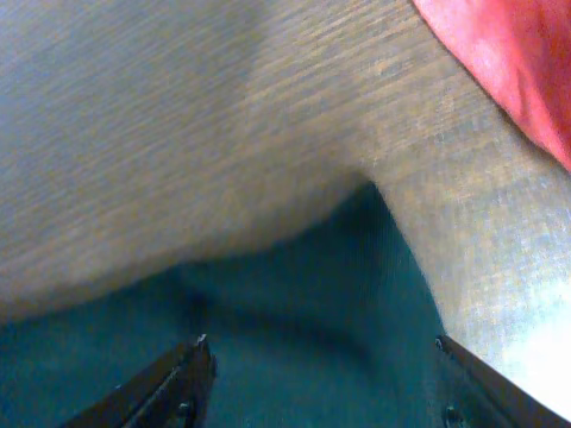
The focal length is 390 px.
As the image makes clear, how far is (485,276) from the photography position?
0.127 m

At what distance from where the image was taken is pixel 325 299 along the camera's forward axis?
14.7 cm

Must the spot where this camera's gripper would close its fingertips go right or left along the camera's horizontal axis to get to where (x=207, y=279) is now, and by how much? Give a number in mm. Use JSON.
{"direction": "left", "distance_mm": 40}

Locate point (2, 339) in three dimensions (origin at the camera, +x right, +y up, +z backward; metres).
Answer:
(-0.144, -0.064, -0.209)

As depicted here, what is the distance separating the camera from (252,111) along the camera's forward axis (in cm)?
16.0

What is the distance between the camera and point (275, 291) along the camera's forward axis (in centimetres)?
15.5

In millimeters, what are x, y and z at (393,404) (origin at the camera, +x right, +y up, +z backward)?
(39, -69, -137)

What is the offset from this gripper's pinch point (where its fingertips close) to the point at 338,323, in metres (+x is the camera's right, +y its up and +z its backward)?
(0.012, -0.007, -0.051)

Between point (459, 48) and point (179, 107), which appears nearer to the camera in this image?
point (459, 48)

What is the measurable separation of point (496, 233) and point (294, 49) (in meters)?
0.103

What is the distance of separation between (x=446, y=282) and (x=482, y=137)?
52 millimetres

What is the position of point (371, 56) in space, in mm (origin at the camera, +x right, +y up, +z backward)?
(33, 59, -142)

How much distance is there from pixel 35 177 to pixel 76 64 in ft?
0.196

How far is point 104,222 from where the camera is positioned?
0.186 metres

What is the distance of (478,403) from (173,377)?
55mm

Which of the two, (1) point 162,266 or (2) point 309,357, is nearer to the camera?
(2) point 309,357

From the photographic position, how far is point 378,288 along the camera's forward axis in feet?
0.458

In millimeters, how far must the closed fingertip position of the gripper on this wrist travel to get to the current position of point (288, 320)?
59

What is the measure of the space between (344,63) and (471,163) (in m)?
0.060

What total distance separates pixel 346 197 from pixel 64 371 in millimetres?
160

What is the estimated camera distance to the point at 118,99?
7.27 inches

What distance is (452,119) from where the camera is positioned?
5.17 inches

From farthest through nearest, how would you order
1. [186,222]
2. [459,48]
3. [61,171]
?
[61,171]
[186,222]
[459,48]

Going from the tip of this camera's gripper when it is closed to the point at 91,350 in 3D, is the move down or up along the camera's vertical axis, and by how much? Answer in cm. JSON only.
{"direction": "down", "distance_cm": 2.9}

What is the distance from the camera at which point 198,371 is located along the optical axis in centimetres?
8.7

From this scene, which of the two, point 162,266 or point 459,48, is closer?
point 459,48

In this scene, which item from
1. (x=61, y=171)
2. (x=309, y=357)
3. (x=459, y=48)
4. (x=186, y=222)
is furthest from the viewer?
(x=61, y=171)
